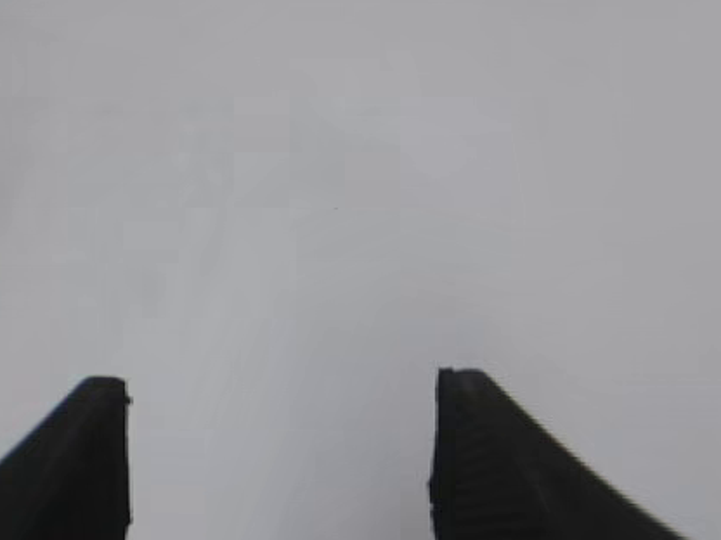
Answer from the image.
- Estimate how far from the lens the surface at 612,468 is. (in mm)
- Looks like 383 millimeters.
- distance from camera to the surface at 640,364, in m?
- Approximately 0.417 meters.
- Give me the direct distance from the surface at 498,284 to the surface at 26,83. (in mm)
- I get 317 millimeters.
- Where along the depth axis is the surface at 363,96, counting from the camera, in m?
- Estimated at 0.529 meters.
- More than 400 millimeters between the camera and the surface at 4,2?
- Yes
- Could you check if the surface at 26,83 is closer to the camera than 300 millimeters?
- No
